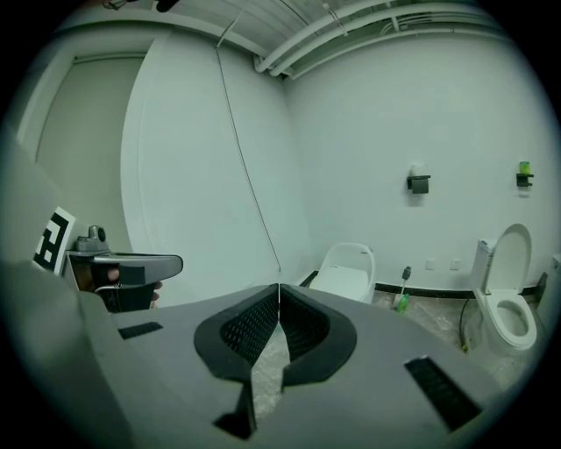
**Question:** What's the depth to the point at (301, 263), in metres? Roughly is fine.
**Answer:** 1.45 metres

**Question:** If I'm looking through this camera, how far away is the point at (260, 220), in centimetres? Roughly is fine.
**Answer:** 106 centimetres

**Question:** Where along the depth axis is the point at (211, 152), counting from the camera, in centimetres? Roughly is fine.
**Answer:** 77 centimetres

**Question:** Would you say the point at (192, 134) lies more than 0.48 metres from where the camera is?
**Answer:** yes

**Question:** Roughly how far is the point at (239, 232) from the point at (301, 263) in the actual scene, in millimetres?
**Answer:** 846 millimetres

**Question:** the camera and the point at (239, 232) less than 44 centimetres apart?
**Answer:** no

